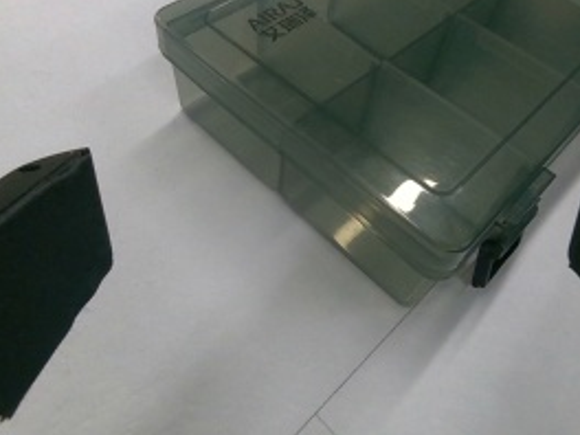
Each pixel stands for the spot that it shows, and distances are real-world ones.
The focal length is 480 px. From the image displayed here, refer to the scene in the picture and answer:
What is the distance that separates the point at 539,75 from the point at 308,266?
115 millimetres

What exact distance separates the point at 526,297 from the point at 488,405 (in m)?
0.043

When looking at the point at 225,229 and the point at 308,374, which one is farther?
the point at 225,229

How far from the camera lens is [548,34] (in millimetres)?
212

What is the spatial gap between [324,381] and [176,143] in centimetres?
11.1

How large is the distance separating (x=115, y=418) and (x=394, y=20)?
194mm

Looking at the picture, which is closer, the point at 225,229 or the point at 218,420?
the point at 218,420

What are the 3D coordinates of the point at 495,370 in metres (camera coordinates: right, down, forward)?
(0.069, 0.051, 0.157)

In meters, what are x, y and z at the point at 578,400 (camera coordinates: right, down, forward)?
(0.095, 0.060, 0.153)

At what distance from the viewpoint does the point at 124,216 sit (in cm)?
17.9

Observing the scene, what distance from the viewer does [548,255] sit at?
0.181 m

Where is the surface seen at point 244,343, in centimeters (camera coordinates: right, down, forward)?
(-1.5, 4.1, 15.7)

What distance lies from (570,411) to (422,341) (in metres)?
0.051

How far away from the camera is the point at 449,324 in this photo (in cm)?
16.4

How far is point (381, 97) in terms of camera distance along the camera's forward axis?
160mm

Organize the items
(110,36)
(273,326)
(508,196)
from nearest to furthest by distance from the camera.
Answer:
(508,196)
(273,326)
(110,36)

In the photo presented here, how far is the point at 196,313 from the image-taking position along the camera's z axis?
16.1 cm

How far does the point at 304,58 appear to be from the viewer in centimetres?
16.7

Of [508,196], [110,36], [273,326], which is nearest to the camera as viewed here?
[508,196]

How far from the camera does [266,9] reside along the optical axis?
18.2 cm

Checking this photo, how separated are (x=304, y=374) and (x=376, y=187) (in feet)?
0.210

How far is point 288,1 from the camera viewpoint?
18.7 cm

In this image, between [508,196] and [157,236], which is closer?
[508,196]
